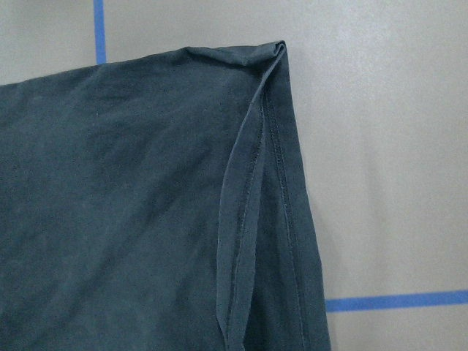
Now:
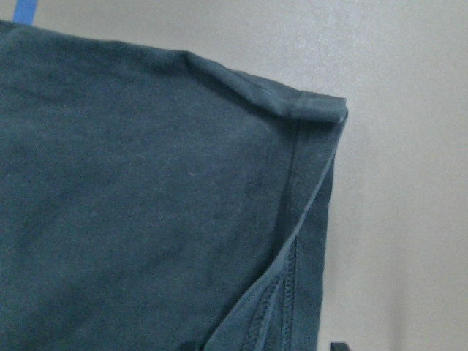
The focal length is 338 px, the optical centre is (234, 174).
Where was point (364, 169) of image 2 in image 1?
[310, 79]
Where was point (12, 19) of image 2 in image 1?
[96, 63]
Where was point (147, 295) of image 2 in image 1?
[199, 178]
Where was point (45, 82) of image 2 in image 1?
[121, 89]
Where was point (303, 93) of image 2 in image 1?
[257, 47]
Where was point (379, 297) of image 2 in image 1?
[339, 152]
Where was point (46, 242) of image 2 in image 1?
[143, 164]
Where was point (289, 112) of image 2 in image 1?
[250, 60]
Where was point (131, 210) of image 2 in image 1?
[179, 137]
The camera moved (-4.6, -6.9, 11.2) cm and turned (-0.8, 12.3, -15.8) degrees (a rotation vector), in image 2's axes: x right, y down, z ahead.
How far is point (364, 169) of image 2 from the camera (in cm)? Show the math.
In image 1: (310, 79)
Lens distortion: small
With the camera's turn undone = (310, 79) rotated by (0.8, -12.3, 15.8) degrees = (260, 91)
Parallax in x = 260 - 364 = -104 px
Pixels from centre = 260 - 234 = 26 px
Depth = (focal length * move right - pixels from centre * move ahead) / parallax = (338 * (-4.6) - 26 * 11.2) / (-104) = (-1554.8 - 291.2) / (-104) = -1846 / (-104) = 17.8 cm
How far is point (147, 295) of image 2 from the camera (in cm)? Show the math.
In image 1: (199, 178)
Lens distortion: small
With the camera's turn undone = (199, 178) rotated by (0.8, -12.3, 15.8) degrees = (125, 153)
Parallax in y = 153 - 295 = -142 px
Pixels from centre = 153 - 174 = -21 px
Depth = (focal length * move down - pixels from centre * move ahead) / parallax = (338 * (-6.9) - (-21) * 11.2) / (-142) = (-2332.2 - (-235.2)) / (-142) = -2097 / (-142) = 14.8 cm
